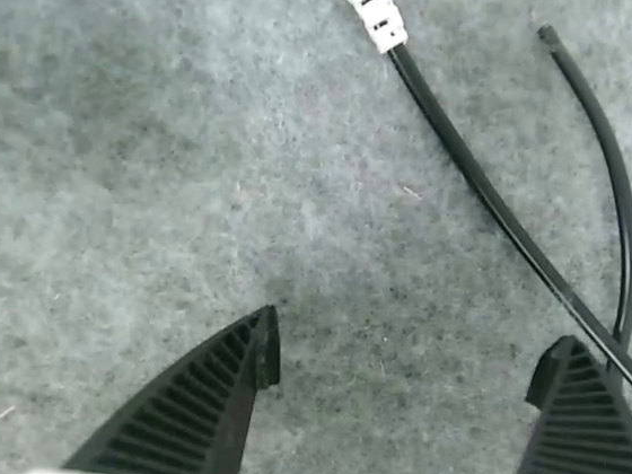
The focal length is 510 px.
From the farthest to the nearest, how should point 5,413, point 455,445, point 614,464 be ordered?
point 455,445
point 5,413
point 614,464

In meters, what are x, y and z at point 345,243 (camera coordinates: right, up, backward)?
(0.009, -0.002, -0.146)

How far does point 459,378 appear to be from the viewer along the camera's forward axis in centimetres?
15.3

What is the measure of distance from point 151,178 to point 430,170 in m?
0.079

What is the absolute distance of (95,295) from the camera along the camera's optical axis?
131 mm

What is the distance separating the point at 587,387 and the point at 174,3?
0.433ft

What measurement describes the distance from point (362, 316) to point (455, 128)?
0.205 feet

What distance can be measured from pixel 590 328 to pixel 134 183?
0.140 m

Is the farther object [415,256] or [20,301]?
[415,256]

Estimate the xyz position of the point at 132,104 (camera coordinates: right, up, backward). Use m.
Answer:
(-0.048, 0.035, -0.134)

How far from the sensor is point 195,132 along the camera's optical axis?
0.450ft

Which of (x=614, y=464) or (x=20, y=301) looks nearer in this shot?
(x=614, y=464)

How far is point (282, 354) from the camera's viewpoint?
0.464 ft

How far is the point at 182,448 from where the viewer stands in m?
0.085

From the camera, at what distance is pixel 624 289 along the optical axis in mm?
165

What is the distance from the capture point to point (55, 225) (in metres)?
0.129

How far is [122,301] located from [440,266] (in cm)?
9.0

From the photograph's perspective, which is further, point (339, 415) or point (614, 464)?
point (339, 415)

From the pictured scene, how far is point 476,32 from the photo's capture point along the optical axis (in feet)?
0.512

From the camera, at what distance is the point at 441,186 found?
0.501 ft

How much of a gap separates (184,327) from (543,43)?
137 mm

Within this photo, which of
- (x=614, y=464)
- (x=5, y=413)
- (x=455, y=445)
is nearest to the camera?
(x=614, y=464)

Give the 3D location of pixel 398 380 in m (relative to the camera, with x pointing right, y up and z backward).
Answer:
(0.024, -0.042, -0.149)
